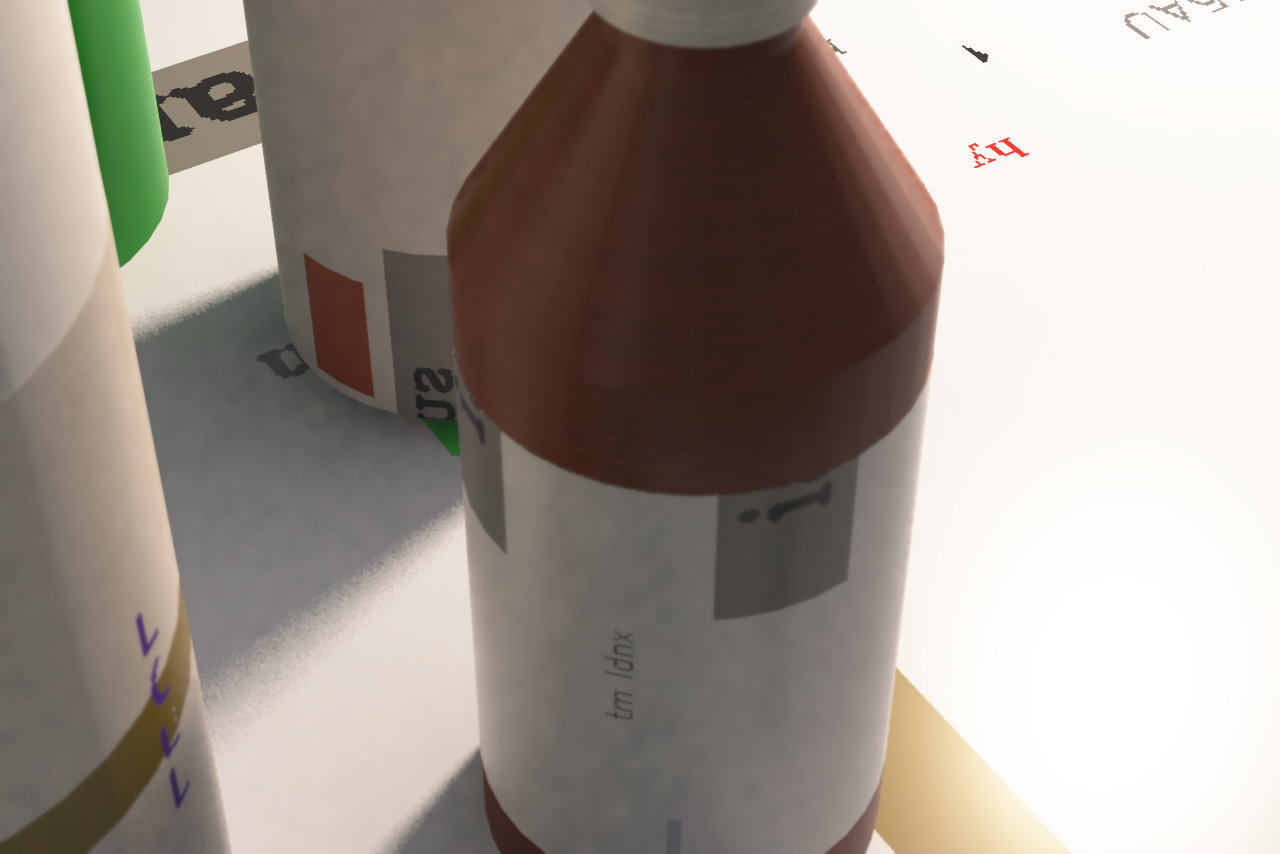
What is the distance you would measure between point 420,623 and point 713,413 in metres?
0.146

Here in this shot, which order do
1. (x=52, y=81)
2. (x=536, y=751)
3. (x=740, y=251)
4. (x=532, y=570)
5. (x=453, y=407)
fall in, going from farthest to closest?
(x=453, y=407) > (x=536, y=751) > (x=532, y=570) > (x=740, y=251) > (x=52, y=81)

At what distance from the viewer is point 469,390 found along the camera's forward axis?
1.035 feet

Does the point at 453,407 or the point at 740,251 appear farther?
the point at 453,407

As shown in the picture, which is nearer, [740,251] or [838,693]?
[740,251]

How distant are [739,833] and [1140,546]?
0.405 feet

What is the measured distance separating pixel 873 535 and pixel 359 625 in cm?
13.2

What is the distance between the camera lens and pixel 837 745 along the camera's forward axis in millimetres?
350

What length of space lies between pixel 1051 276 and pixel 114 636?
0.903 ft

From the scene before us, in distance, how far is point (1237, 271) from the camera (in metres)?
0.498

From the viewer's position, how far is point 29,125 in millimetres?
229

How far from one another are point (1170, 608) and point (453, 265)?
7.06 inches

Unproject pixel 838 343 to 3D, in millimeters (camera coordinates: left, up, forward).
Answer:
(-25, 11, 293)

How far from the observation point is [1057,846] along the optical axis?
38.7cm

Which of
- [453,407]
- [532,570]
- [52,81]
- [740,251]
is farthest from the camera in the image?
[453,407]

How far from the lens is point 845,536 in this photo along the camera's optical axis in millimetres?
316

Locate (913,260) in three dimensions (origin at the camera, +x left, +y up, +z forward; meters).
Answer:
(-0.036, 0.022, 0.302)

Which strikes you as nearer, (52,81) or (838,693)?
(52,81)

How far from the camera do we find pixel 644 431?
294 millimetres

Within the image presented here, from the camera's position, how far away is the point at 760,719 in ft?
1.097

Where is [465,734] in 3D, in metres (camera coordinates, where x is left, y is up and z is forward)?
(0.030, -0.054, 0.404)

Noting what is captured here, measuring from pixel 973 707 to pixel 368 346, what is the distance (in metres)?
0.134

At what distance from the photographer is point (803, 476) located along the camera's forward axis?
11.93 inches
